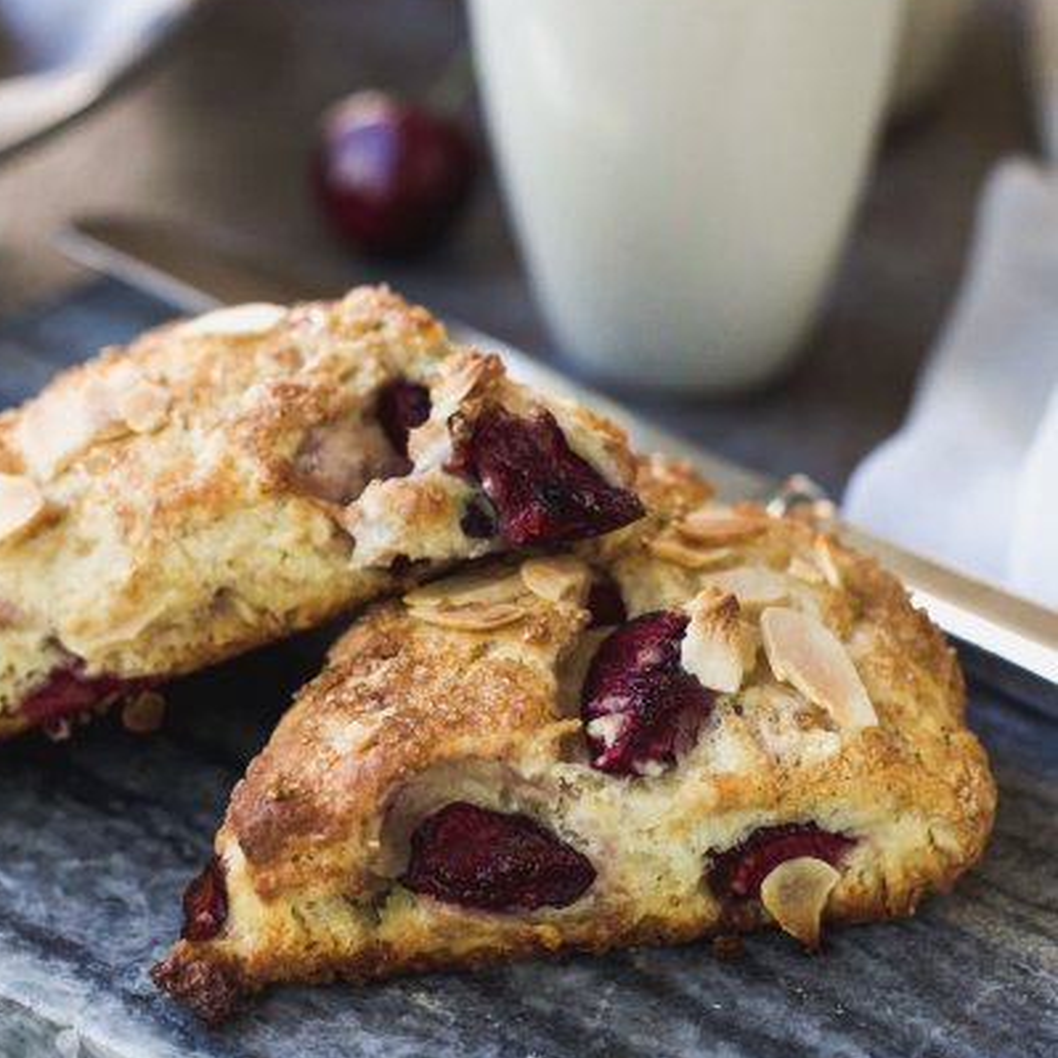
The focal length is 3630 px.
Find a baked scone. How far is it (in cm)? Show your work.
Position in the image: (600, 762)
Opposite edges: (194, 881), (958, 674)
Apparent size = √((958 - 194)² + (881 - 674)²) = 792 px
Physical size ≈ 9.2 cm
Distance from the camera = focal length × physical size / apparent size = 3630 × 9.2 / 792 = 42.2 cm
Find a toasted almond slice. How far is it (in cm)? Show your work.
Position in the image: (815, 666)
Opposite edges: (764, 611), (873, 725)
Apparent size = √((873 - 764)² + (725 - 611)²) = 158 px
Physical size ≈ 1.9 cm
Distance from the camera = focal length × physical size / apparent size = 3630 × 1.9 / 158 = 43.7 cm
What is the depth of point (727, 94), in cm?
53.6
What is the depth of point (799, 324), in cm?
56.7
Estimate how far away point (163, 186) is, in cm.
63.8
